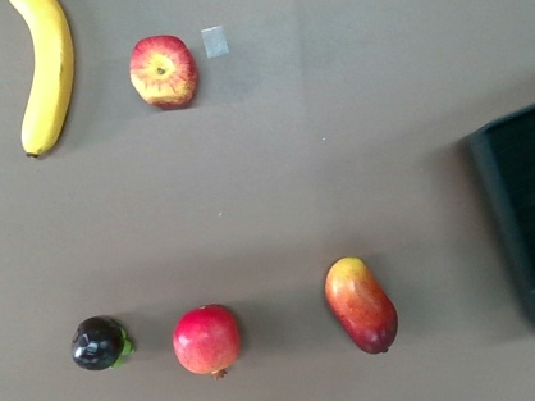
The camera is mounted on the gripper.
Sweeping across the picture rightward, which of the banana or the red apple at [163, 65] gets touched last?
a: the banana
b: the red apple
b
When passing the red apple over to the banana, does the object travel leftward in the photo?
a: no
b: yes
b
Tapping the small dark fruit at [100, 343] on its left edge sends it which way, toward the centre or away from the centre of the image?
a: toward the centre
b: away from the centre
a
